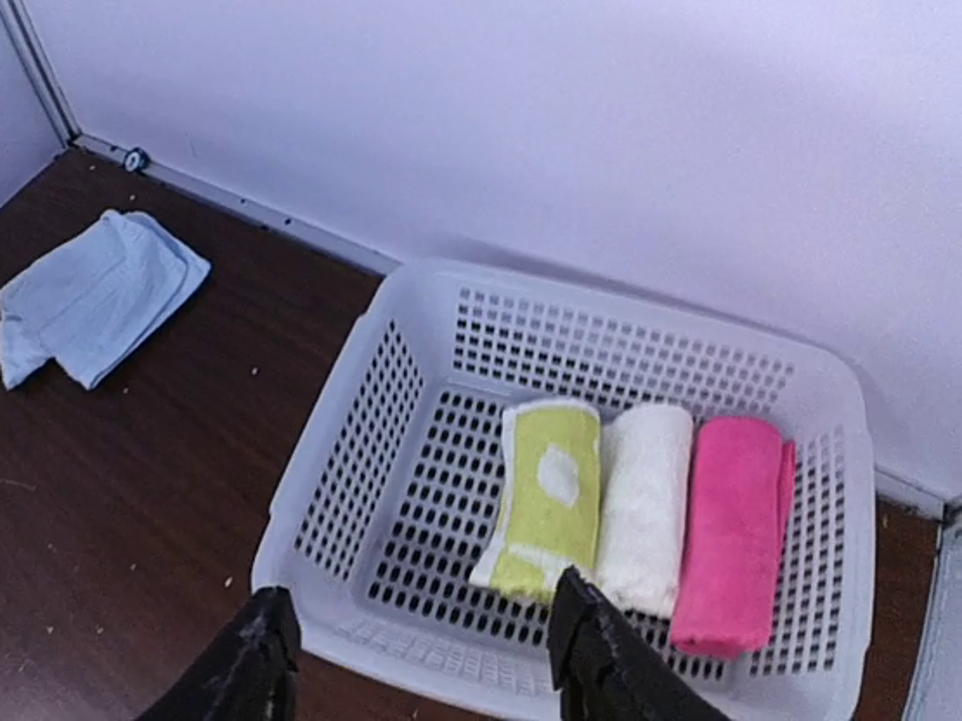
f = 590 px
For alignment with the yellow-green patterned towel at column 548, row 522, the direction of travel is right.
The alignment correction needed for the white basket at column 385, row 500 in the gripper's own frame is 23 millimeters to the left and 196 millimeters down.
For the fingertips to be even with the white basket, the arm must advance 242 millimeters.
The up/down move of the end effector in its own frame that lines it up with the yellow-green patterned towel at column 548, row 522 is 165 millimeters down.
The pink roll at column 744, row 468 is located 323 millimeters from the end effector's fingertips.
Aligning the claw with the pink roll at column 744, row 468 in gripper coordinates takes 211 millimeters to the right and 145 millimeters down.
